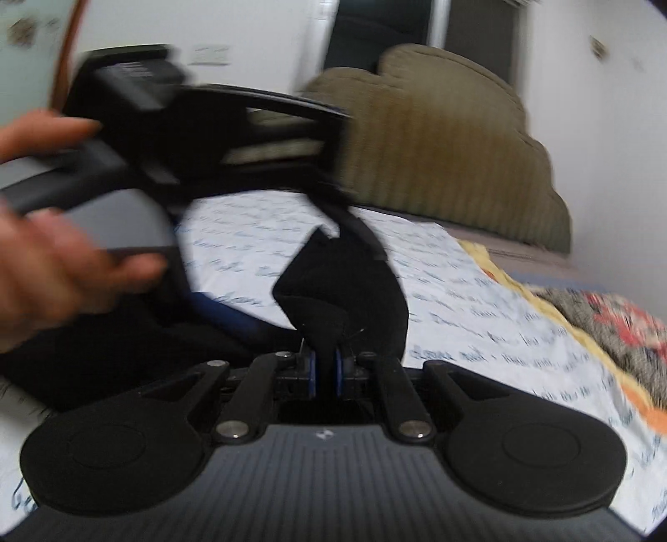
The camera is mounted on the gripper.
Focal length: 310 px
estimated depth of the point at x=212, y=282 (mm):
318
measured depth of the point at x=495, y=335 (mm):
333
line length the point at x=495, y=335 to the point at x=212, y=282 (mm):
336
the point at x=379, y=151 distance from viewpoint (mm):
1172
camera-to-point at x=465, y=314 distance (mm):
371
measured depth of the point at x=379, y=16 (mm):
1055
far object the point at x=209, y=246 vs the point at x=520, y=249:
point at x=520, y=249
